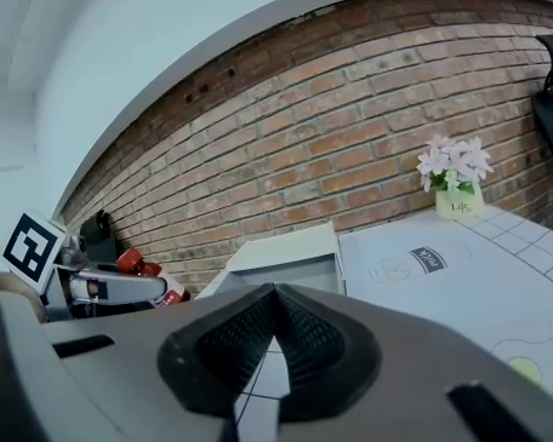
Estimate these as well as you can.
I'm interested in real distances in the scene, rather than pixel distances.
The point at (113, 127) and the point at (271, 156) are 73.7 centimetres apart.
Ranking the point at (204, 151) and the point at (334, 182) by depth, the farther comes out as the point at (204, 151).
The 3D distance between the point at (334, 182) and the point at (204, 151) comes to 46.5 centimetres.
